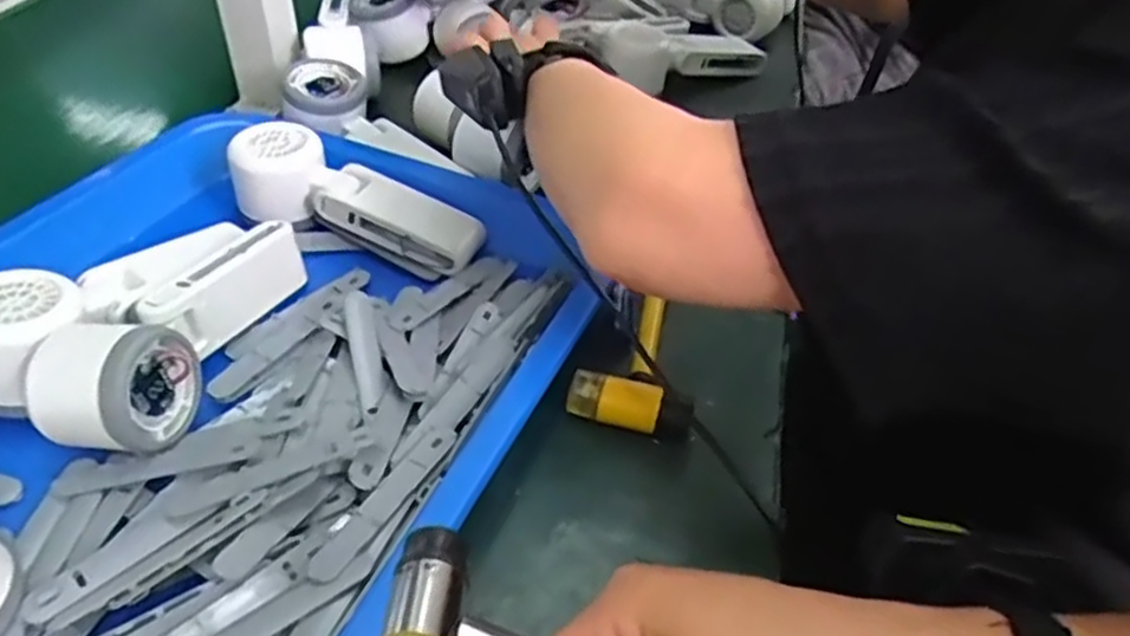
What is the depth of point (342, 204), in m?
0.506
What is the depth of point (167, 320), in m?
0.397
